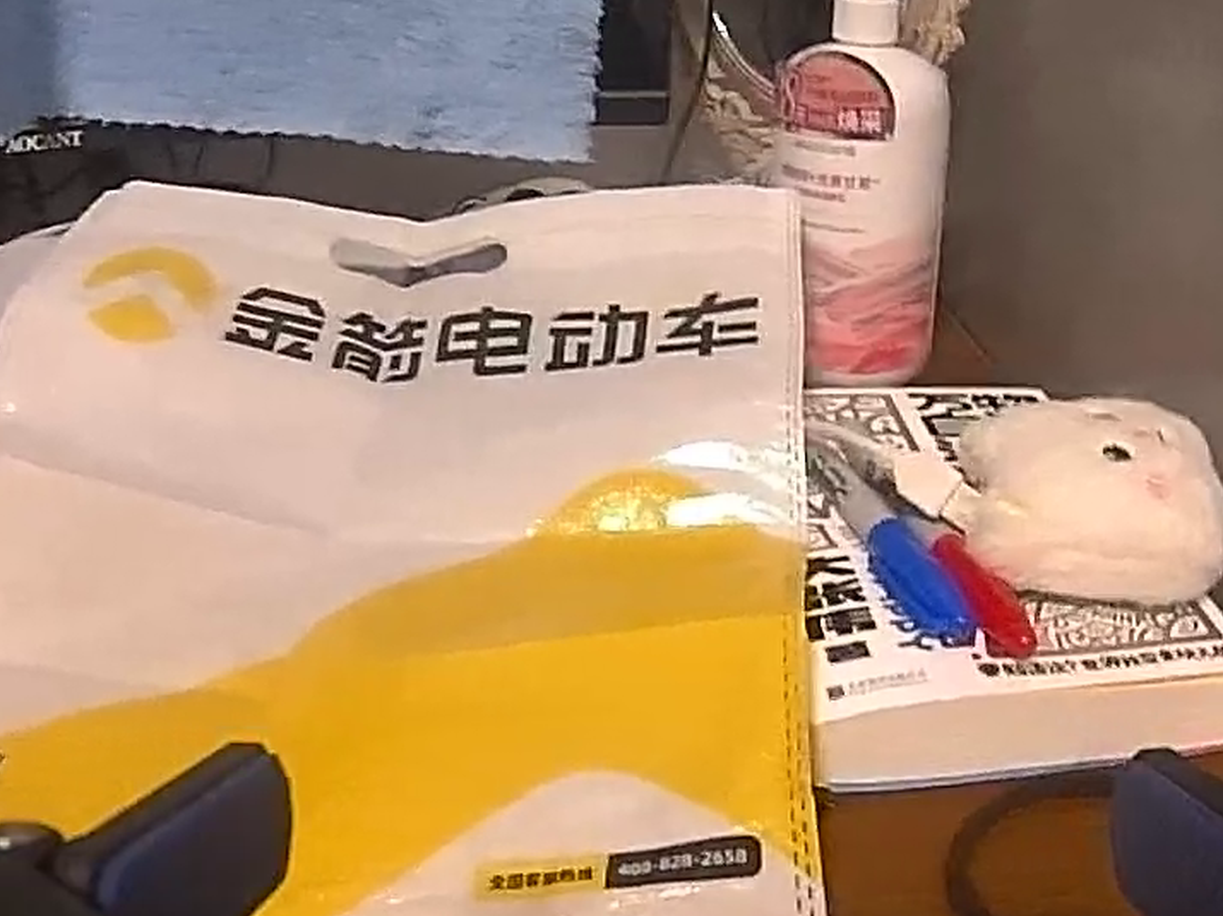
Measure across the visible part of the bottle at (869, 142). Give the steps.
True size: about 6.5 cm
Endpoints: (781, 139), (947, 146)
Size in pixels = sqrt((947 - 781)^2 + (146 - 139)^2) = 166 px
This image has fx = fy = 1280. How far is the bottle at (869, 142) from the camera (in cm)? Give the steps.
Depth = focal length * true size / size in pixels = 1280 * 6.5 / 166 = 50.1 cm
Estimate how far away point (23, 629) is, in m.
0.355
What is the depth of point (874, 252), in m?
0.490
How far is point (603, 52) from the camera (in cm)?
57.0
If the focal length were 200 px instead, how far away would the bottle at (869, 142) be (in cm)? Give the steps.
Depth = focal length * true size / size in pixels = 200 * 6.5 / 166 = 7.8 cm
